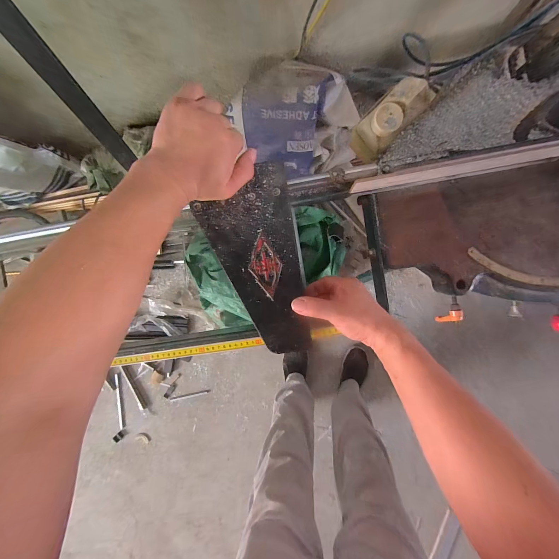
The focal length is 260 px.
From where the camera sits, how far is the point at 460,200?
412 mm

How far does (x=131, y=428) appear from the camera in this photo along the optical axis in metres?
1.262

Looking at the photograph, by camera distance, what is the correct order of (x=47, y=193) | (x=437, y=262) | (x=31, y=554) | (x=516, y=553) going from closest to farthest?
(x=31, y=554) < (x=516, y=553) < (x=437, y=262) < (x=47, y=193)

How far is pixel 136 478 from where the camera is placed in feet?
4.136

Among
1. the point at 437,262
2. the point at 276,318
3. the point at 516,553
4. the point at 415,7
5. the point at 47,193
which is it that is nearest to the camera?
the point at 516,553

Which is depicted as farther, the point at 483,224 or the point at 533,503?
the point at 483,224

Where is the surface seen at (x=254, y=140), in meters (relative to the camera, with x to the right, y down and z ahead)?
(-0.084, -0.470, 0.883)

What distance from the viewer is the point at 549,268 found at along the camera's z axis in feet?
1.325

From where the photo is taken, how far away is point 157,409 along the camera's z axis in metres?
1.229

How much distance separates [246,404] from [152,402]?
0.450 m

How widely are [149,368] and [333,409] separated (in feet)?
2.738

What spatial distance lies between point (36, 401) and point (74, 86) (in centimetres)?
71.7

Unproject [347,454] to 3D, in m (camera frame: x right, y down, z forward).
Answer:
(0.201, 0.518, 0.774)

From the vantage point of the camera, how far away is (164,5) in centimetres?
65.0

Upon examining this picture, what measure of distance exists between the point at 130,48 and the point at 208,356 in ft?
3.609

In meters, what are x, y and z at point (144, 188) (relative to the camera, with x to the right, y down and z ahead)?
(-0.136, -0.092, 0.264)

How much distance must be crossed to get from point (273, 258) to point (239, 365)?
93.4 cm

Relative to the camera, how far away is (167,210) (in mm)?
277

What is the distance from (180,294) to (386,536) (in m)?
1.001

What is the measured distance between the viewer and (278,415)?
35.62 inches

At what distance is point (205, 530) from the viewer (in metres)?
1.278

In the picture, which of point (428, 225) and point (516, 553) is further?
point (428, 225)

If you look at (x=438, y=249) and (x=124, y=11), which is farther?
(x=124, y=11)
